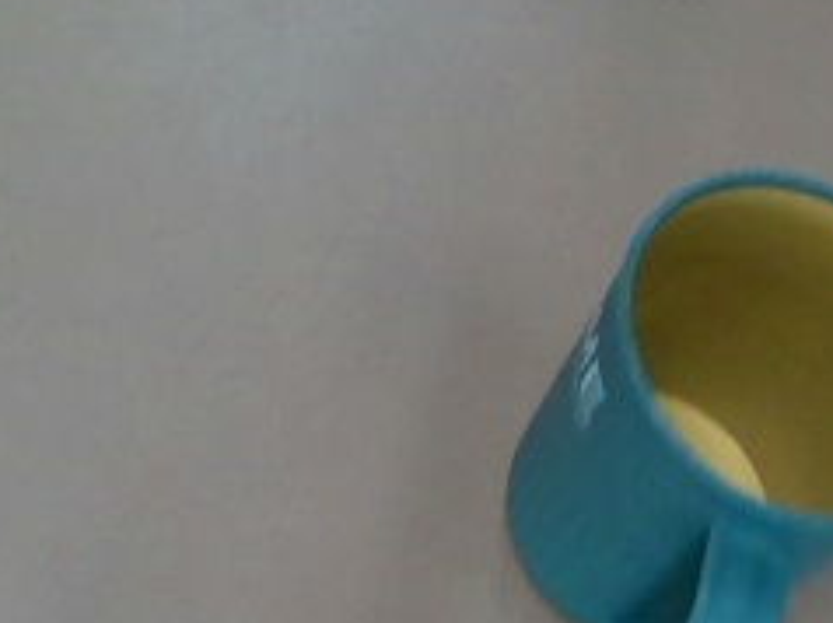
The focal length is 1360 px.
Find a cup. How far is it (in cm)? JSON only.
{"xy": [764, 397], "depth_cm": 32.8}
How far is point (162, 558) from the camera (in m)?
0.307
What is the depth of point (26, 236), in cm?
32.8
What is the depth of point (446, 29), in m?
0.395
